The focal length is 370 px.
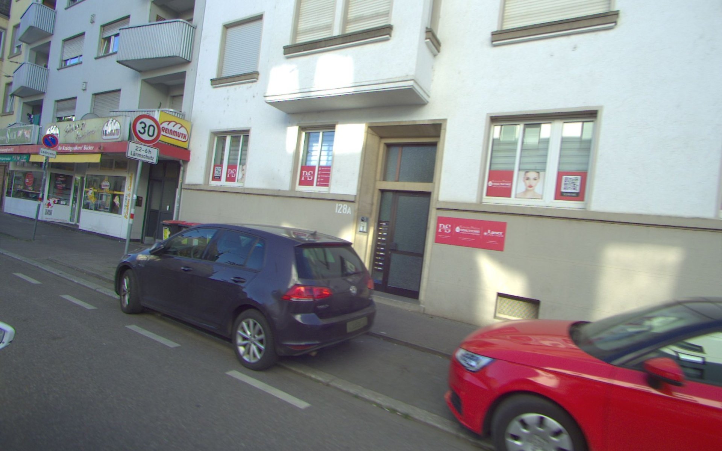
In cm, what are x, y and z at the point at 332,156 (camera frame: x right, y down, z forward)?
(-70, -180, 872)

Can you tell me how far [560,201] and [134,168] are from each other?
44.3ft

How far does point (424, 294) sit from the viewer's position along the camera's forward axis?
7309mm

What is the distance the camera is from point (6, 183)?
19.7m

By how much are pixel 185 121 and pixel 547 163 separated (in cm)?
1059

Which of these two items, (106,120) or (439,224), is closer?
(439,224)

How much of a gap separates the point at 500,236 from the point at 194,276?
5.02 m

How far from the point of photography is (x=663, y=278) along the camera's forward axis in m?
5.46

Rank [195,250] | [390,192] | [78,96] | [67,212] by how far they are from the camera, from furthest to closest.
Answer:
[67,212], [78,96], [390,192], [195,250]

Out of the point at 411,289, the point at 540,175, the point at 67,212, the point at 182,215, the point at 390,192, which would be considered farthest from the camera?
the point at 67,212

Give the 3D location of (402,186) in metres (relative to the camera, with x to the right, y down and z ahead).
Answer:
(0.88, -1.04, 8.15)

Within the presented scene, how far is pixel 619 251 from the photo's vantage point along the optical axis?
18.8 ft

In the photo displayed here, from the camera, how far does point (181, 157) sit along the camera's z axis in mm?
11380

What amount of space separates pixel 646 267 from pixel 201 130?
1146cm

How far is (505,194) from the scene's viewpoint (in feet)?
22.6

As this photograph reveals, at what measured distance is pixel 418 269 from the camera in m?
8.02

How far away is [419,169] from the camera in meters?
8.18

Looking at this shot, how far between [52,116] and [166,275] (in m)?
18.3

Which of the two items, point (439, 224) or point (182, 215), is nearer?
point (439, 224)

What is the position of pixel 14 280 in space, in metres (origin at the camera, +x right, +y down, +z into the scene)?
(-6.12, 0.76, 6.53)

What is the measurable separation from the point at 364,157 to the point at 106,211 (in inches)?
464

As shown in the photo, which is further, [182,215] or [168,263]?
[182,215]

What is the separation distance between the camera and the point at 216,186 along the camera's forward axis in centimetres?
1115
